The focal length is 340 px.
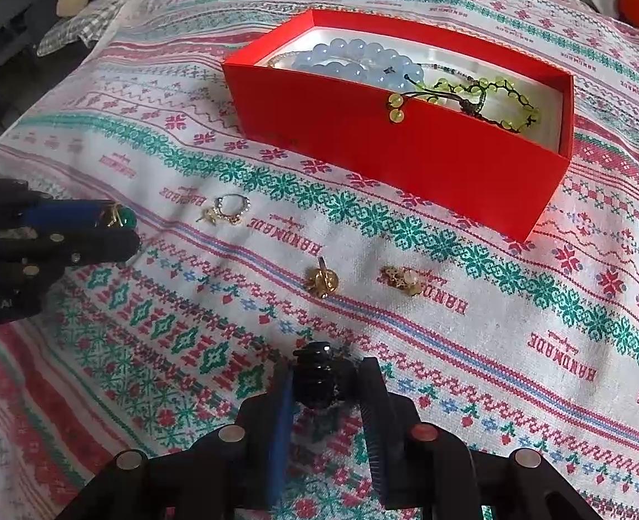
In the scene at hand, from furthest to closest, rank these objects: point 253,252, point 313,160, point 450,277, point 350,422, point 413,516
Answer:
point 313,160, point 253,252, point 450,277, point 350,422, point 413,516

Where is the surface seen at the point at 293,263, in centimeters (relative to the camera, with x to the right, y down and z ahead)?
(-1.2, 0.2, 16.0)

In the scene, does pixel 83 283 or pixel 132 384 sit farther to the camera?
pixel 83 283

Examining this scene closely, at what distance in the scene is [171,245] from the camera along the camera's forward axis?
0.568 feet

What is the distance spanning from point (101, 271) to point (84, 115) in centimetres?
17.7

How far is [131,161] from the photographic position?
0.204 meters

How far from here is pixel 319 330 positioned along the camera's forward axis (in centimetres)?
14.1

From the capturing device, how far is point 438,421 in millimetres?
112

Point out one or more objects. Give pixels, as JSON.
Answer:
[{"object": "pale blue bead bracelet", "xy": [355, 58]}, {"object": "yellow-green bead bracelet", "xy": [483, 92]}]

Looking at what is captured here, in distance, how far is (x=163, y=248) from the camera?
6.81 inches

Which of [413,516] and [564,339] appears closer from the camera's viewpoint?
[413,516]

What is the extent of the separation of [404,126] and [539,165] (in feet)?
0.197

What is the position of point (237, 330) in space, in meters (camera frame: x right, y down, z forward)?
(-0.035, 0.030, 0.143)

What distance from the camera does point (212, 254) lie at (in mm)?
168

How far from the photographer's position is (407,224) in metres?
0.159

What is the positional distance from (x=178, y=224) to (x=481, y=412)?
17.6 centimetres

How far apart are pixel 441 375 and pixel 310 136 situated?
13.8 centimetres

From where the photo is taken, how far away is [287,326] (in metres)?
0.143
